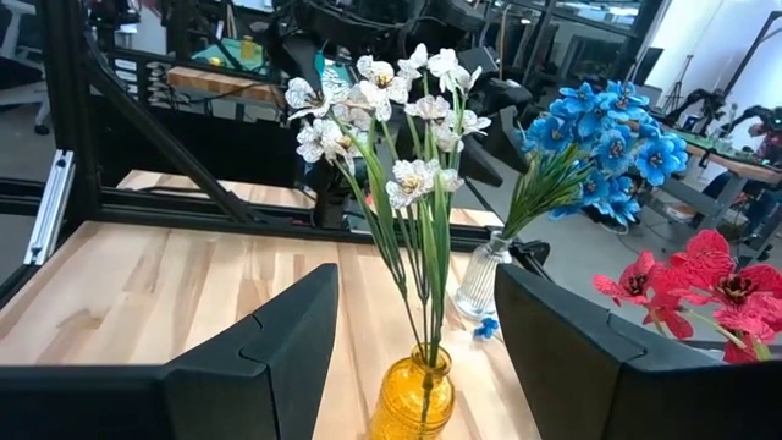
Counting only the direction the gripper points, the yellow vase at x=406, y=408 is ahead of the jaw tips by 14.9 centimetres.
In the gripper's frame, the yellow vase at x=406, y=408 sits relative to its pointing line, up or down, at 20.1 centimetres down.
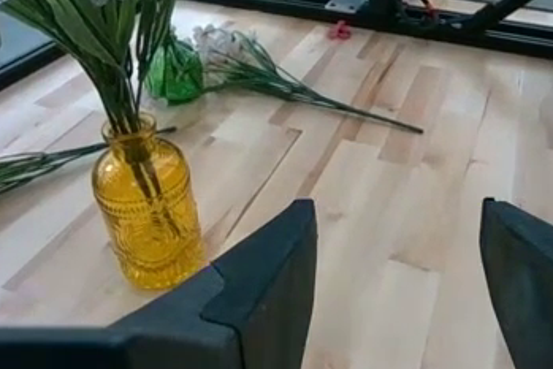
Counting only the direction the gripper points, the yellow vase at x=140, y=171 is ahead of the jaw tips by 20.6 centimetres.
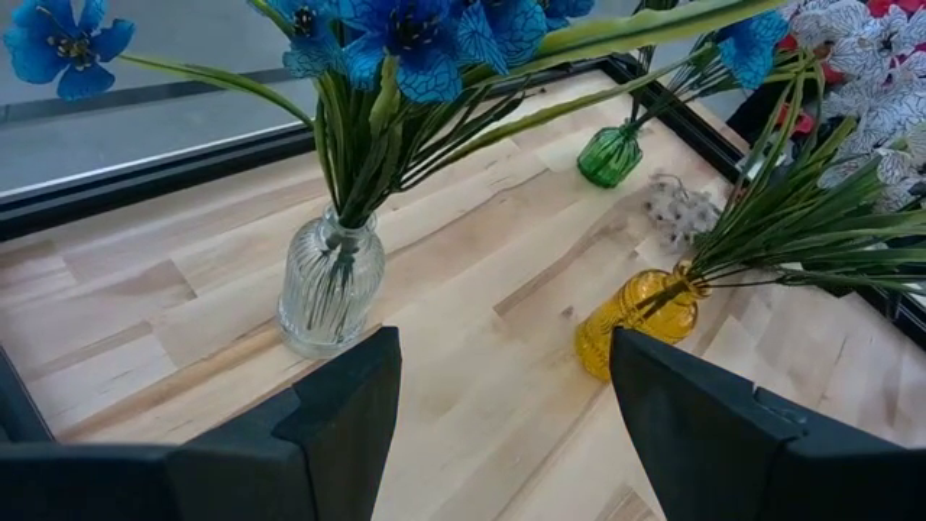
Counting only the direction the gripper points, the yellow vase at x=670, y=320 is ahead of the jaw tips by 23.3 centimetres.
